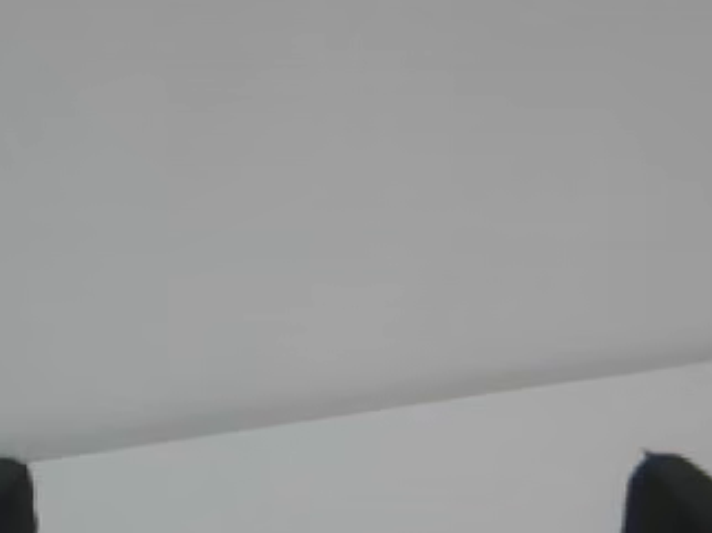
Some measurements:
depth from camera for the spot at pixel (195,277)
No need to be exact. -> 546 millimetres or so.
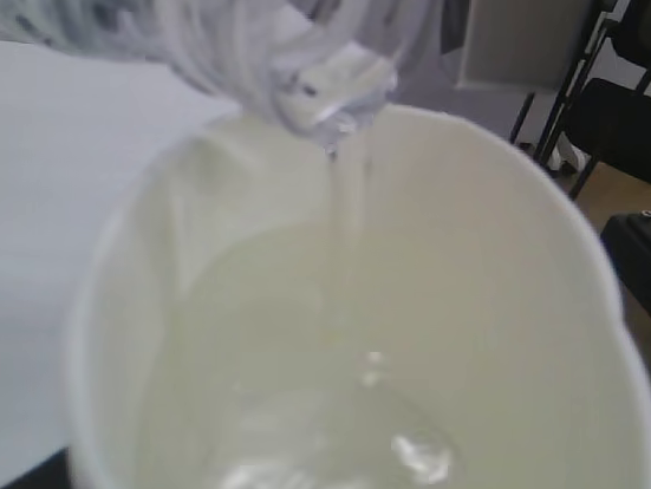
depth from camera for the spot at pixel (134,132)
No need to be exact. -> 361 millimetres or so.
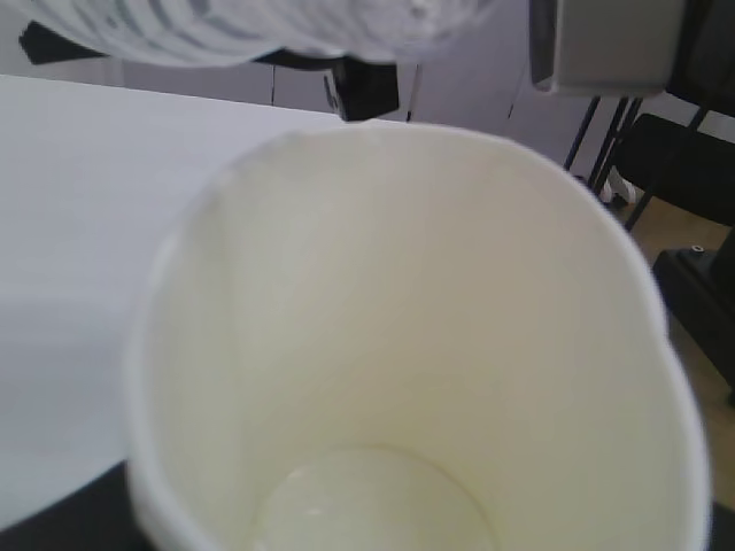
depth from camera for the spot at pixel (113,78)
No need to be exact. -> 1356 millimetres or so.
